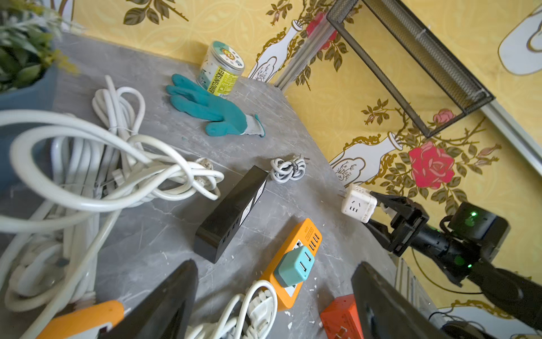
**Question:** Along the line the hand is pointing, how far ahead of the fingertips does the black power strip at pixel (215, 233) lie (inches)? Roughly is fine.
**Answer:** 4

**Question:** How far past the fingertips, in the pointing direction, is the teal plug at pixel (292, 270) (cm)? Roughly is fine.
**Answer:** 10

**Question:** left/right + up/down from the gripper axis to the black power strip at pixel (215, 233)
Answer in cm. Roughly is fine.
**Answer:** 7 left and 8 down

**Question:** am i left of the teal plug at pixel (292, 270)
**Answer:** Yes.

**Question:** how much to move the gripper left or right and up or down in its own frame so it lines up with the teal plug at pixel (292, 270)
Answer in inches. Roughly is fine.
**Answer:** 1 right and 5 down

